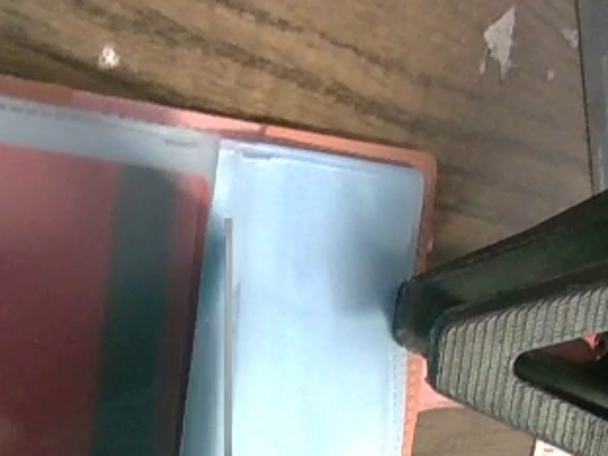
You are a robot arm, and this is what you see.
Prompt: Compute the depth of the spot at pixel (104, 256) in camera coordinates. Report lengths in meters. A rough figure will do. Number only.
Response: 0.12

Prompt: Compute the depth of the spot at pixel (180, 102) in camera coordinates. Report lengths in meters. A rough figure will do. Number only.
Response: 0.13

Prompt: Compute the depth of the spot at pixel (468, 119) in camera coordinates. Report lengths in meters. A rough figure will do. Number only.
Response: 0.20

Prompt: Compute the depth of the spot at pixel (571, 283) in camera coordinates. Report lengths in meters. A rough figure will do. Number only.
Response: 0.14

